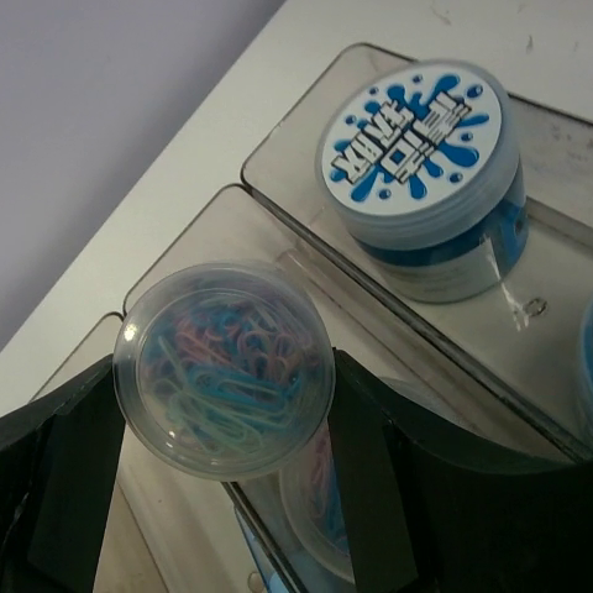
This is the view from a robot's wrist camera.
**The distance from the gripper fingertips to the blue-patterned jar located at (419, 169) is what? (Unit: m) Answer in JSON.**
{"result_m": 0.085}

